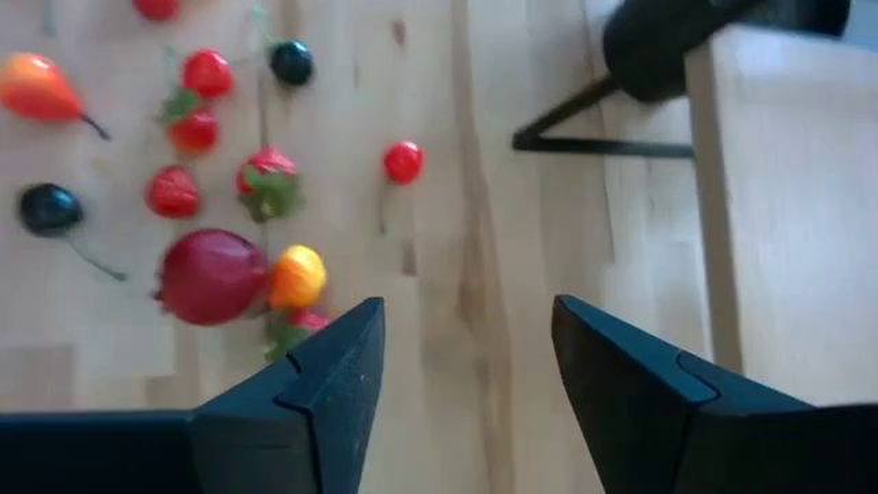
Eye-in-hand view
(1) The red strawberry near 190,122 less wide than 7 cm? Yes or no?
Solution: yes
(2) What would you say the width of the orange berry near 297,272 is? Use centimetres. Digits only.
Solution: 2.6
